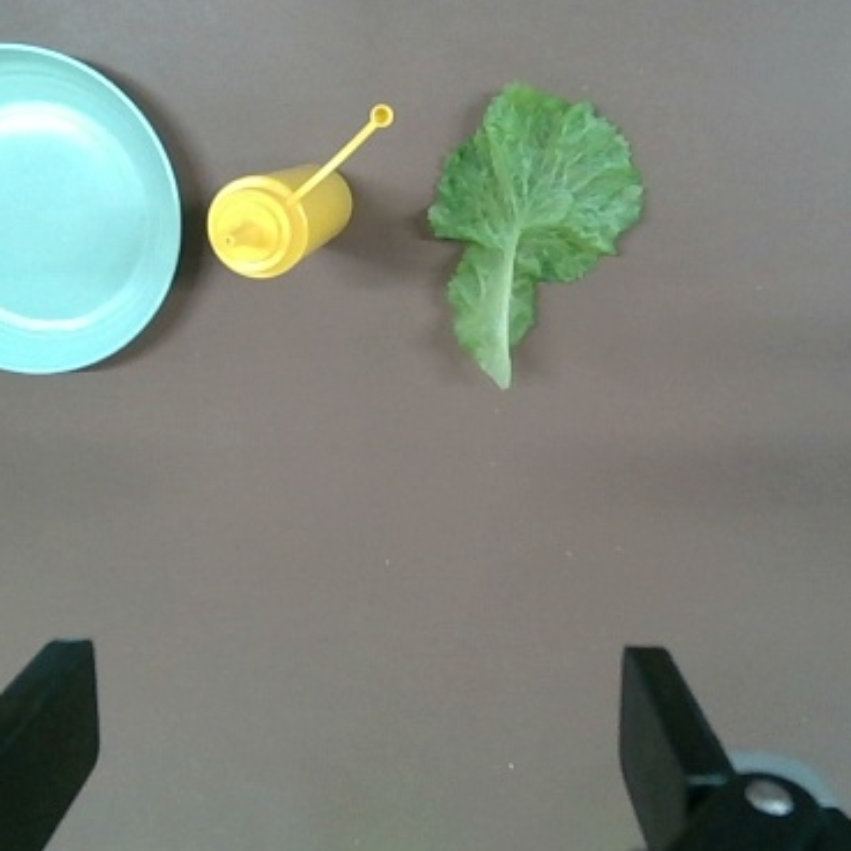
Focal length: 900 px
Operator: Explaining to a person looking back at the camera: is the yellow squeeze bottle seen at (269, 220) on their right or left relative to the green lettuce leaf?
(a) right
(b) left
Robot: a
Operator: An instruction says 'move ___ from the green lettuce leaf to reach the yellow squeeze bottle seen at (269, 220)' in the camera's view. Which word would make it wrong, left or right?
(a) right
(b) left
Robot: a
